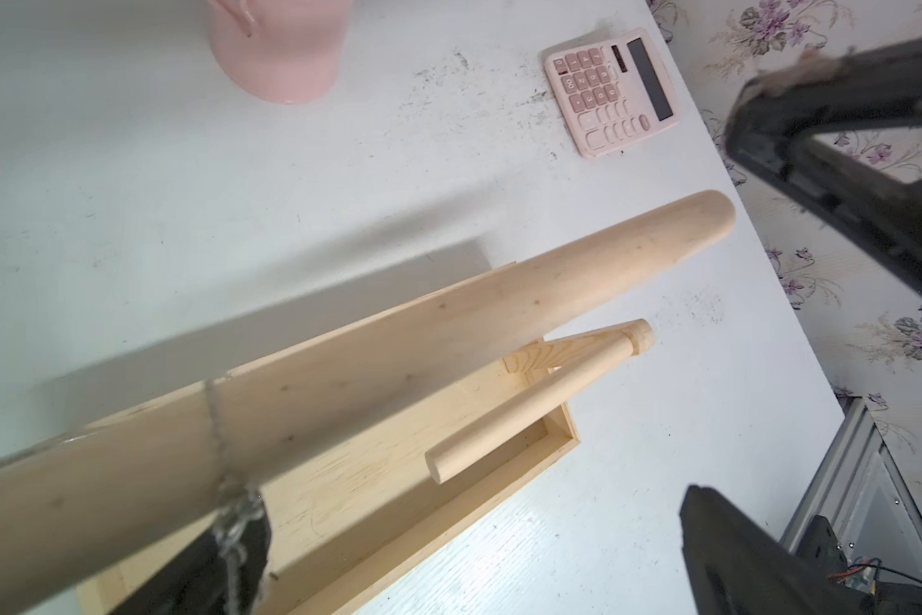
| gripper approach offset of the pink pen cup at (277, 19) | 22.7 centimetres |
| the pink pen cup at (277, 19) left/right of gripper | left |
